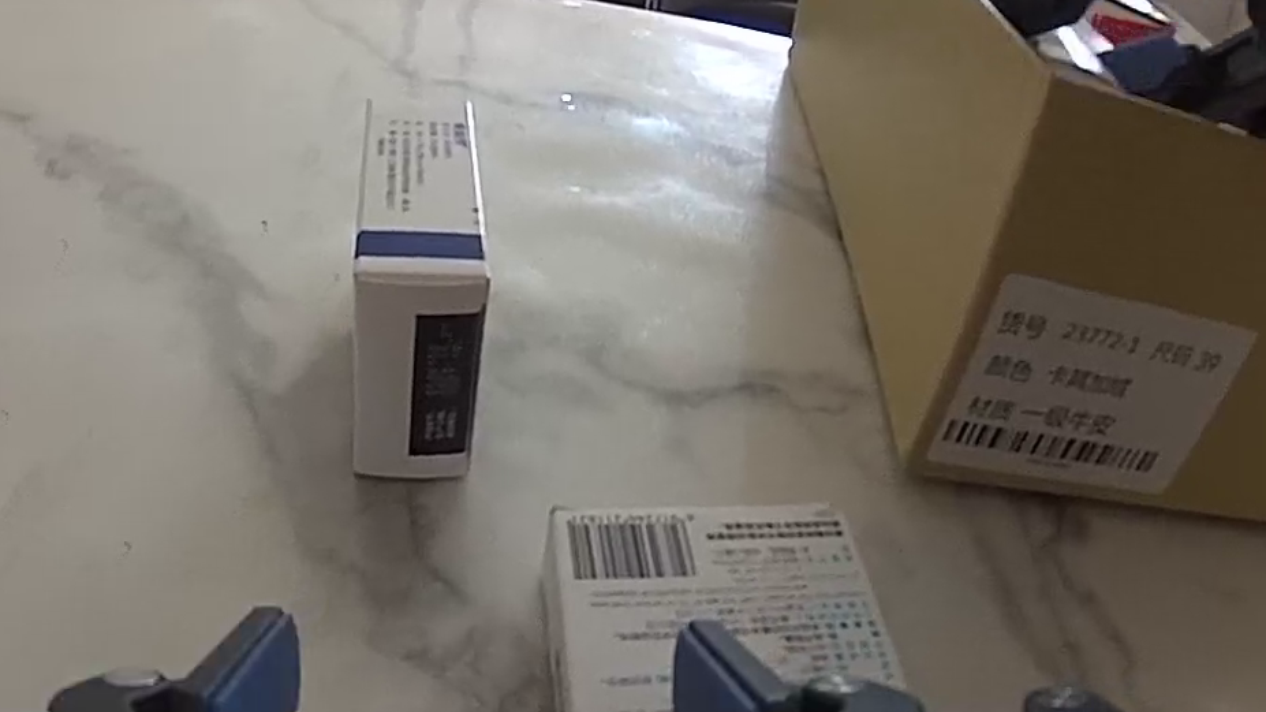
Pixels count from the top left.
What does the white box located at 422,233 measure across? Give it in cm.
2.7 cm
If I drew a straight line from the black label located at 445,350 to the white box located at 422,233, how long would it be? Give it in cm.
2.5 cm
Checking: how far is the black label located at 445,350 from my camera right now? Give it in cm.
21.4 cm
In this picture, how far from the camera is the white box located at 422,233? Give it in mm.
214 mm
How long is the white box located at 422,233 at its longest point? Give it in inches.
3.6 in
